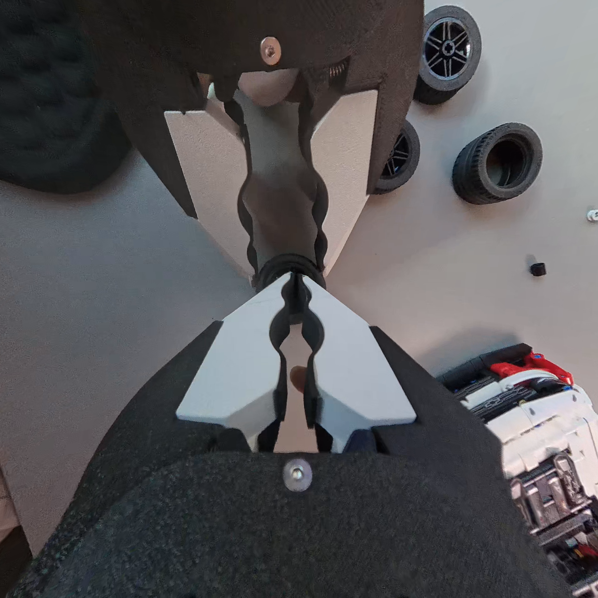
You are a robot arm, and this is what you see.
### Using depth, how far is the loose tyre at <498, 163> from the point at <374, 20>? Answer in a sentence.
In the real scene, the loose tyre at <498, 163> and the point at <374, 20> are separated by 153 mm, point to point.

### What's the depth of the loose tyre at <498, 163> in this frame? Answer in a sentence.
The distance from the camera to the loose tyre at <498, 163> is 171 mm.

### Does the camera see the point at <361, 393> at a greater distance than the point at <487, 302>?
No

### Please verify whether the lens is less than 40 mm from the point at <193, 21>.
No

